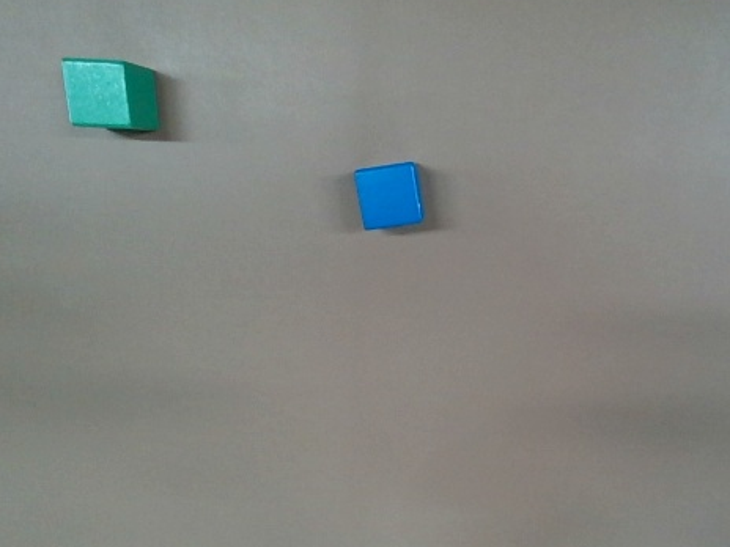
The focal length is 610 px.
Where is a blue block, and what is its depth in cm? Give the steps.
Pixel: (387, 190)
Endpoints: (384, 165), (394, 227)
Size in the image = √((394 - 384)² + (227 - 165)²) = 63 px
Physical size ≈ 5.0 cm
Distance = focal length · physical size / size in the image = 610 · 5.0 / 63 = 48.4 cm
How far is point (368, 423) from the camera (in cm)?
61.4
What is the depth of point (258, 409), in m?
0.609
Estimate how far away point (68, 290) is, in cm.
57.0
